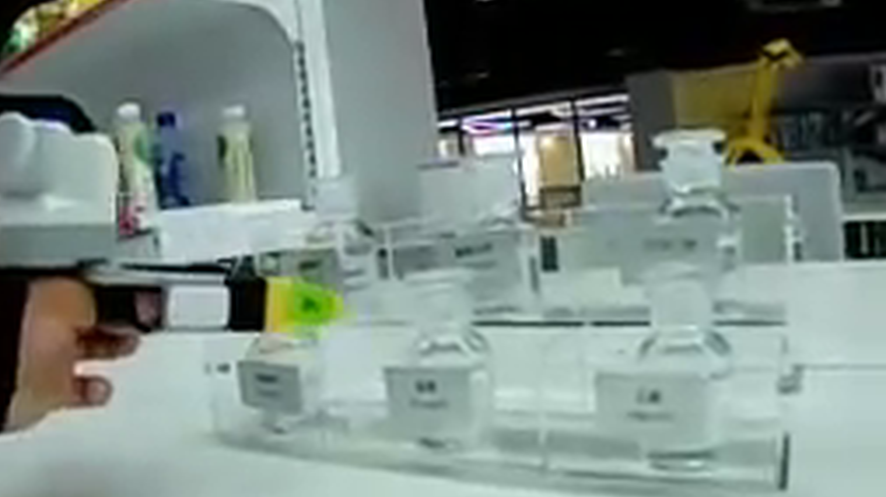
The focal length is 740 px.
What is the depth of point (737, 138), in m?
2.377
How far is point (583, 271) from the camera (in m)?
0.380
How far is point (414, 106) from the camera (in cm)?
360.9
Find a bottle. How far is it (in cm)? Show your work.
Pixel: (439, 390)
Edges: (439, 271), (439, 449)
Size in pixels = 449 − 271 = 178 px
Physical size ≈ 9.1 cm
Depth = focal length × physical size ÷ size in pixels = 740 × 9.1 ÷ 178 = 37.8 cm
